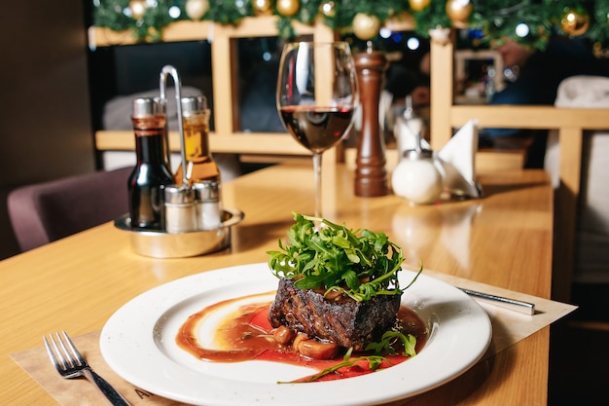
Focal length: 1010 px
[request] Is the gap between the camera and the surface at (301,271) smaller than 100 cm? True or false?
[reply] true
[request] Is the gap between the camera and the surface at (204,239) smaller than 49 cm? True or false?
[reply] false
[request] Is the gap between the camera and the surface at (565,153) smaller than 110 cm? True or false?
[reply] false
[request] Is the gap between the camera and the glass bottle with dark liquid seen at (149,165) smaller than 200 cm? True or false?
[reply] true
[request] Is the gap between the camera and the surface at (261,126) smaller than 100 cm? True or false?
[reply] false
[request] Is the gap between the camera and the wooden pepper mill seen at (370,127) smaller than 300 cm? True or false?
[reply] true
